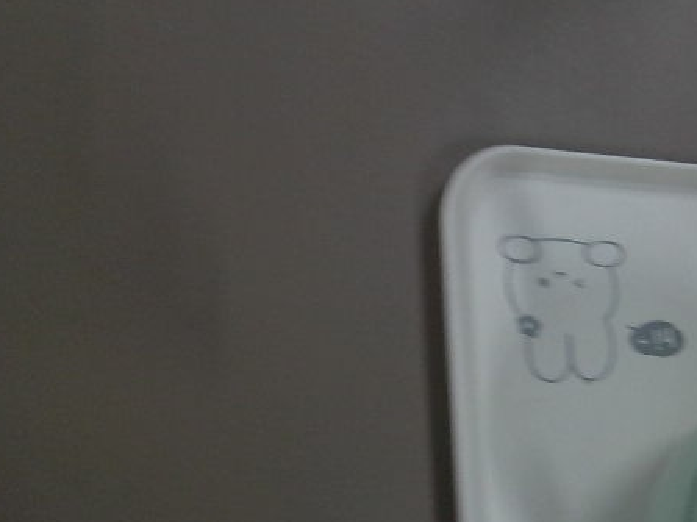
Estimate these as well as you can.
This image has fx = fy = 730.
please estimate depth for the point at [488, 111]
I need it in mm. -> Roughly 321 mm from the viewpoint.
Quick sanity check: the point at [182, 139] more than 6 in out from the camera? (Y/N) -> Y
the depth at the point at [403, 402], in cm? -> I'd say 29 cm.
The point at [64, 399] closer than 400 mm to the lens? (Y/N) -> Y
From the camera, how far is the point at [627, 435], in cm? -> Somewhere near 30 cm.
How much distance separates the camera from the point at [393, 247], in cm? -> That's 30 cm.
